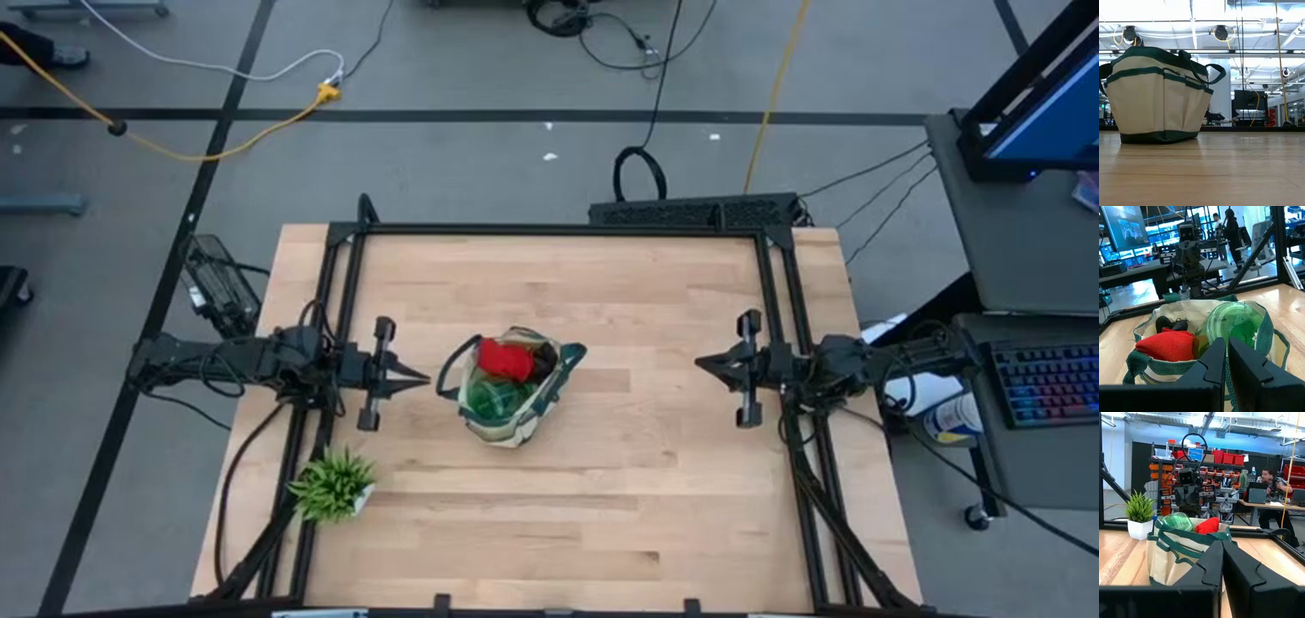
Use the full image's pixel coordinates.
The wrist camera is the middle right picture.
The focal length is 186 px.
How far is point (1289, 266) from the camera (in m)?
0.711
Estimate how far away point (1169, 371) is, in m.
0.160
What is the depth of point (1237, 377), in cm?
8.5
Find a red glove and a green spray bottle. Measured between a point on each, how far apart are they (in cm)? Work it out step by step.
Red glove: pixel (1167, 346), depth: about 19.2 cm
Green spray bottle: pixel (1235, 322), depth: about 18.2 cm
Difference across the image: about 7.3 cm
Depth difference = 19.2 - 18.2 = 1.0 cm
Straight-line distance = sqrt(difference across the image^2 + depth difference^2) = sqrt(7.3^2 + 1.0^2) = 7.4 cm
